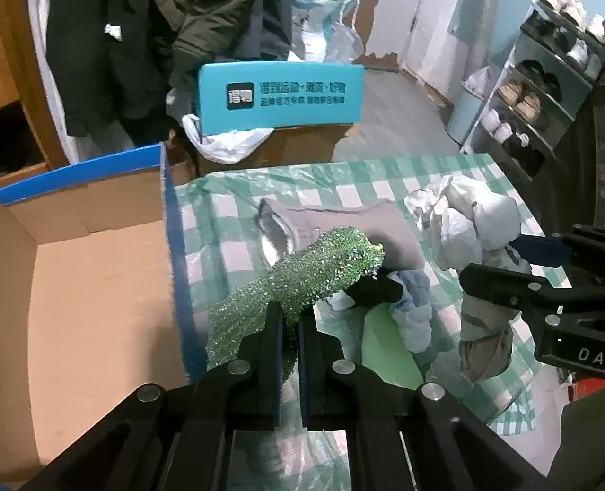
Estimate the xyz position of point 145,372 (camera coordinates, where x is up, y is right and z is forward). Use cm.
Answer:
(-12.4, -14.8, 22.9)

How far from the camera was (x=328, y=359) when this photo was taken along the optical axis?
8.7 centimetres

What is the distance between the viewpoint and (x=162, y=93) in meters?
0.491

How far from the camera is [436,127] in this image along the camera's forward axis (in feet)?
4.326

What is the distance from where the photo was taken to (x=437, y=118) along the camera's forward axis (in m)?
1.377

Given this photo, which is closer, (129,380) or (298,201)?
(129,380)

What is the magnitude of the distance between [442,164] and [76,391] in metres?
0.624

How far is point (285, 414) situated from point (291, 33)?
58.5 centimetres

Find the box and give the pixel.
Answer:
(66, 295)

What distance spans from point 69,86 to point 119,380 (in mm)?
515

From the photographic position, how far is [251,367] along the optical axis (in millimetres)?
78

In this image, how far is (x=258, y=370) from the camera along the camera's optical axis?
80mm

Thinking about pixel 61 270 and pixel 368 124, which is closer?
pixel 61 270

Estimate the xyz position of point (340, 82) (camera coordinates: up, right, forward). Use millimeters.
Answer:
(336, 84, 532)

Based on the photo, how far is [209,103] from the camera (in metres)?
0.456

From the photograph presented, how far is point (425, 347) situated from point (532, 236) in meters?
0.174

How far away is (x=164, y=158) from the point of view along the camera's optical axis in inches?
8.74

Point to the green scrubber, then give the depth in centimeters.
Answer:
(302,276), 13.1 centimeters

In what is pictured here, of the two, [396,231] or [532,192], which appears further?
[532,192]
